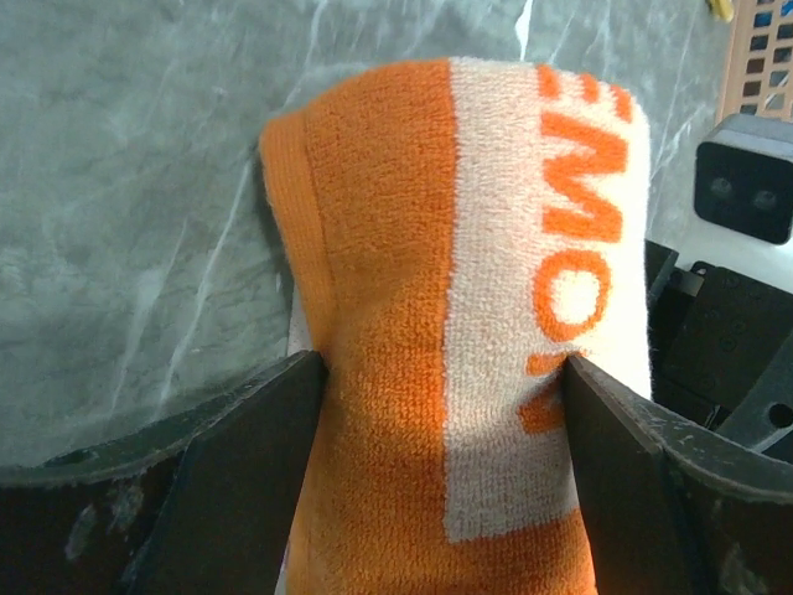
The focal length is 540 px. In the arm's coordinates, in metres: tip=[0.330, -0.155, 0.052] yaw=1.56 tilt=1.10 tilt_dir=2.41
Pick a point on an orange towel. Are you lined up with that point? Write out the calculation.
Orange towel: at (456, 170)
Where the gripper would land if lowered straight down: (438, 363)
Error right in the image ≈ -0.007 m, after correcting for the viewing angle (in raw pixels, the point is right of the landing spot)
Error up in the image ≈ 0.052 m
Image right, in the arm's axes = (cos(yaw), sin(yaw)) = (cos(1.56), sin(1.56)) = (0.011, 1.000)
Image up, in the arm's axes = (-sin(yaw), cos(yaw)) = (-1.000, 0.011)
Move = error right × image right + error up × image up = -0.007 × (0.011, 1.000) + 0.052 × (-1.000, 0.011) = (-0.052, -0.006) m
Goal = tip + move = (0.330, -0.155) + (-0.052, -0.006) = (0.278, -0.161) m
Distance to move = √((-0.052)² + (-0.006)²) = 0.052 m
Lined up (within 0.02 m)? 0.052 ≥ 0.02, so no
